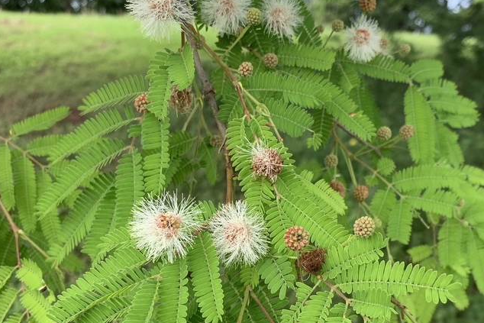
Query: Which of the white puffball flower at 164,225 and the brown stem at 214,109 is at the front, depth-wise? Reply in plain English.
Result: Going with the white puffball flower.
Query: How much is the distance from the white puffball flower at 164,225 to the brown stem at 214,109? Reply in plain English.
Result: ~0.06 meters
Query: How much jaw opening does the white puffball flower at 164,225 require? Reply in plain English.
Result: Looks like 0.02 meters.
